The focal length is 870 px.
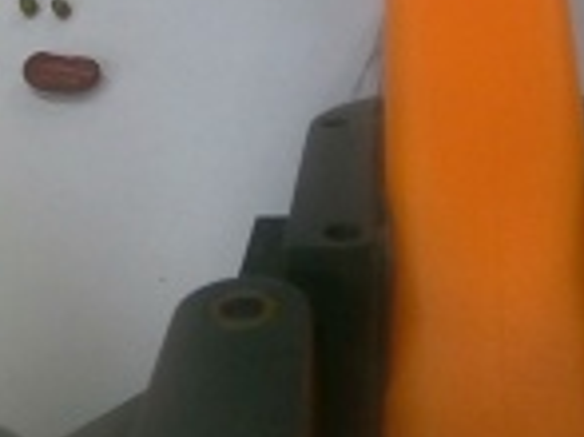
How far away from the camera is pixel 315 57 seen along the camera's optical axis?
17.5 cm

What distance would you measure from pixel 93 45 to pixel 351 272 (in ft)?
0.412

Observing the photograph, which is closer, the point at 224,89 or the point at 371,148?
the point at 371,148

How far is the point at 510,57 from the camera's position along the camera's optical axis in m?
0.073

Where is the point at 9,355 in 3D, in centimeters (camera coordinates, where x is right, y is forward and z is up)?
(-4.9, 16.3, -2.4)

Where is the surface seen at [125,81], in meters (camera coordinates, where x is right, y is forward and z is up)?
(-0.034, 0.181, 0.028)

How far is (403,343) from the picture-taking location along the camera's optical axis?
80 mm

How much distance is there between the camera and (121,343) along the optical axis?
0.527ft

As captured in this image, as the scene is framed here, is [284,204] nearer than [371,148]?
No

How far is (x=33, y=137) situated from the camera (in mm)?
179

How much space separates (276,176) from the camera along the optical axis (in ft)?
0.549

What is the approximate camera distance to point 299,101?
0.172 m

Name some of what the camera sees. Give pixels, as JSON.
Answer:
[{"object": "brush handle", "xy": [474, 137]}]

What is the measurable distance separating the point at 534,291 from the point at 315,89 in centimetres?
10.3

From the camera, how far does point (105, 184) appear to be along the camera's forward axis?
0.567 feet

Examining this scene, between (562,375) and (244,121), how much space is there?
0.355 ft

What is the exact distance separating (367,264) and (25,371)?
10.3cm

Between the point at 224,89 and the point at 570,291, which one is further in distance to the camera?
the point at 224,89
